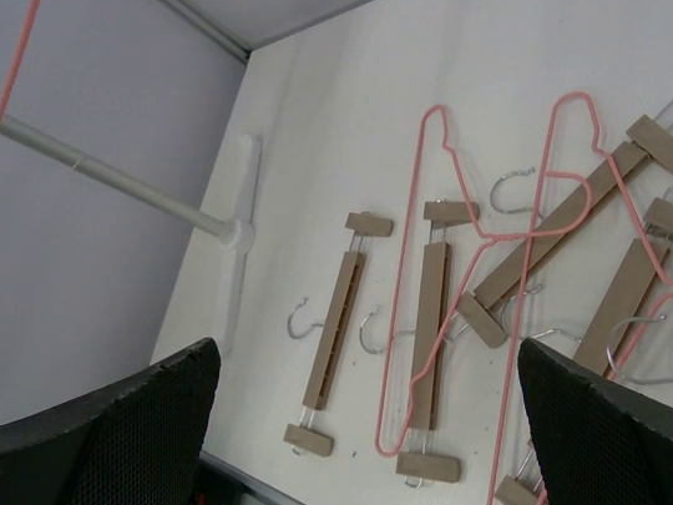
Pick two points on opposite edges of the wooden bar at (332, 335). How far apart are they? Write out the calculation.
Actual span ~ 18.5 cm
Edges: (313, 408), (356, 252)
Span in pixels = sqrt((356 - 313)**2 + (408 - 252)**2) = 162 px
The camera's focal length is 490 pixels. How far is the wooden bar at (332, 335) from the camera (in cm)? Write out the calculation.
Distance = focal length * actual span / span in pixels = 490 * 18.5 / 162 = 56.0 cm
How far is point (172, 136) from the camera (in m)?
0.908
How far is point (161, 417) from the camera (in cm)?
10.9
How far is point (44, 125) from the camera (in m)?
0.755
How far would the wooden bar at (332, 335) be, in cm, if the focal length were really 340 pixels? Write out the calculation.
Distance = focal length * actual span / span in pixels = 340 * 18.5 / 162 = 38.8 cm
